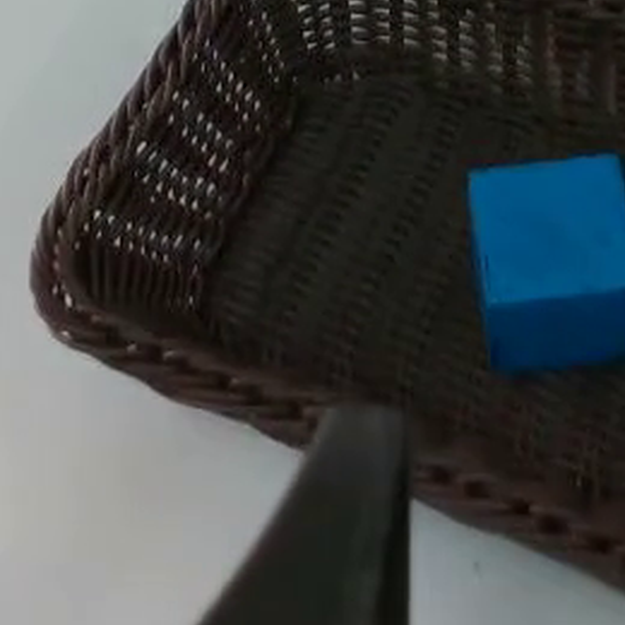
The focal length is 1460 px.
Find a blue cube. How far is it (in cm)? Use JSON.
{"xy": [554, 243], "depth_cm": 45.1}
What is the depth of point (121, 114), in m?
0.50
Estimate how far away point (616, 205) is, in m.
0.46
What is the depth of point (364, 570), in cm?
8.9
